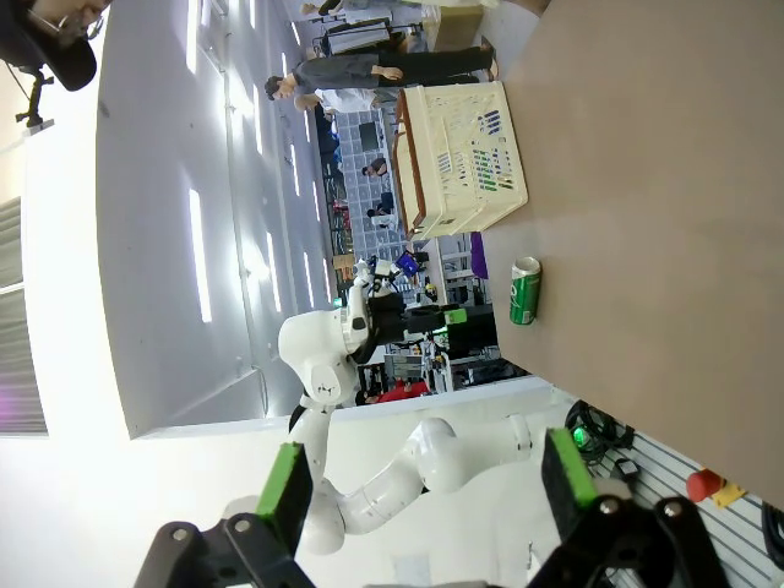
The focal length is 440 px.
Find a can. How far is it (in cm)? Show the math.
Pixel: (526, 293)
Edge pixels: (523, 325), (527, 258)
Size in the image = √((527 - 523)² + (325 - 258)²) = 67 px
Real size ≈ 13.3 cm
Depth = focal length · real size / size in the image = 440 · 13.3 / 67 = 87.3 cm
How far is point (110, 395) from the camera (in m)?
1.81
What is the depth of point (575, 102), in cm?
52.2
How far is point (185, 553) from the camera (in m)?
0.08
